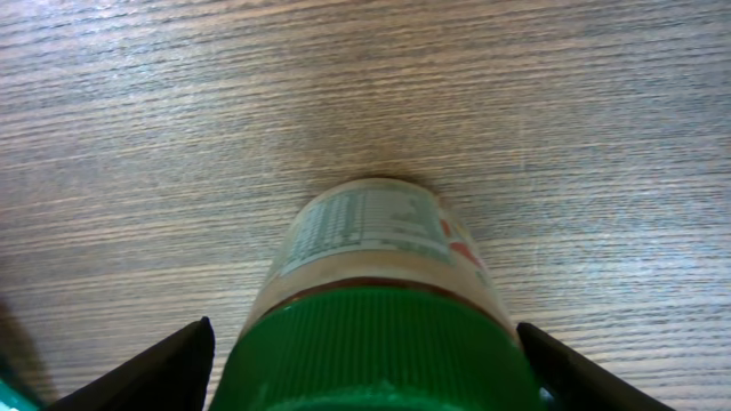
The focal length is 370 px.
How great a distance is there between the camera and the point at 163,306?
15.1cm

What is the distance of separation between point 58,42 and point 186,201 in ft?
0.197

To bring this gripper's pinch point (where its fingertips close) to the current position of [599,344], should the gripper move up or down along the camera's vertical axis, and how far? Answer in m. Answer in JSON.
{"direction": "down", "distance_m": 0.022}

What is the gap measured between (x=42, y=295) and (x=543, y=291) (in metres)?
0.201

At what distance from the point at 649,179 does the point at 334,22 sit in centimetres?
11.2

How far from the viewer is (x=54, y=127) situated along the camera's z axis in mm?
122

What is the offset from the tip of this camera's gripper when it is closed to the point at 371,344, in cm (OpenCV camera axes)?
(0.2, -1.2, -3.4)

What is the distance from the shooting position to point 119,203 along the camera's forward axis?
133 mm

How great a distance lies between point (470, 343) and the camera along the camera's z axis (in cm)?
6.6

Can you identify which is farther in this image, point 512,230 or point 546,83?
point 512,230

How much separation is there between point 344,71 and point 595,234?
0.337 feet

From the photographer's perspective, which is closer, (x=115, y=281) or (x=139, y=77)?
(x=139, y=77)

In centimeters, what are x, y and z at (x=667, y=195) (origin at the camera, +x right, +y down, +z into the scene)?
(10.2, -0.3, 12.2)

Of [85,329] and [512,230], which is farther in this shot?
[85,329]

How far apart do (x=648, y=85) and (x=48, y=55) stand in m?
0.182

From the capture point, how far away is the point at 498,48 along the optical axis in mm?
107

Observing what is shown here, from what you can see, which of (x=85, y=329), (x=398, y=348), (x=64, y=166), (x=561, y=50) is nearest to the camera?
(x=398, y=348)

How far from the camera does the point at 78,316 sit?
0.156 m

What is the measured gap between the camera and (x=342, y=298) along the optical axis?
7.0 cm

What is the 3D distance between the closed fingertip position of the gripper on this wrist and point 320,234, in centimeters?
2.9

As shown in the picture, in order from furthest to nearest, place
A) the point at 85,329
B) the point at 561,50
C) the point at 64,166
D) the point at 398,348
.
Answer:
1. the point at 85,329
2. the point at 64,166
3. the point at 561,50
4. the point at 398,348

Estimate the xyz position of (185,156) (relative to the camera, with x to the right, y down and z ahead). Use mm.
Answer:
(-59, -16, 124)

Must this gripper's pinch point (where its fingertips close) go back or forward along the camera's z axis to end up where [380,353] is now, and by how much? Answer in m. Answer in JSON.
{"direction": "back", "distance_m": 0.035}

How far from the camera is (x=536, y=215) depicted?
12.7cm

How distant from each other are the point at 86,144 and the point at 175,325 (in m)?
0.080

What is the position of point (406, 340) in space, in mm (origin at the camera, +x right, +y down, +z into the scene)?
(7, 23, 62)

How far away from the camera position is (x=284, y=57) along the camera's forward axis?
0.110m
